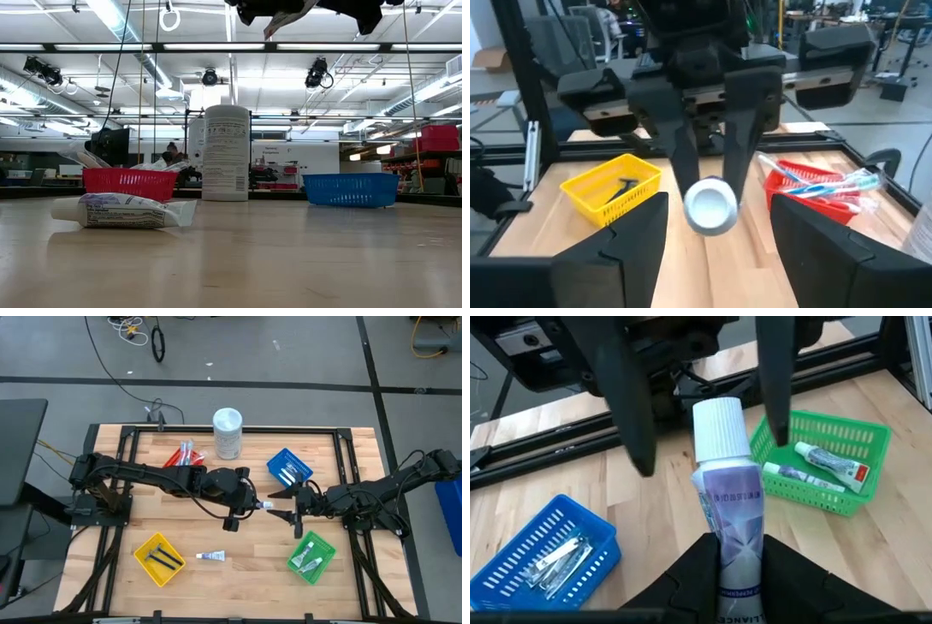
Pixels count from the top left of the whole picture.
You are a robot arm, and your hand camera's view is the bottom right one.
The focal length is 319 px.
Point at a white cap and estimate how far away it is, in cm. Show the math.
Location: (716, 422)
Endpoints: (694, 432), (744, 425)
Size in the image = sqrt((744 - 694)^2 + (432 - 425)^2) = 50 px
Real size ≈ 1.5 cm
Distance from the camera = focal length * real size / size in the image = 319 * 1.5 / 50 = 9.6 cm
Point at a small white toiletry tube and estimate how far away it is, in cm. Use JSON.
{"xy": [727, 498], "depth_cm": 8.8}
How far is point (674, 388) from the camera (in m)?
0.485
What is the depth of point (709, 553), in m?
0.088
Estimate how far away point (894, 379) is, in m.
0.489
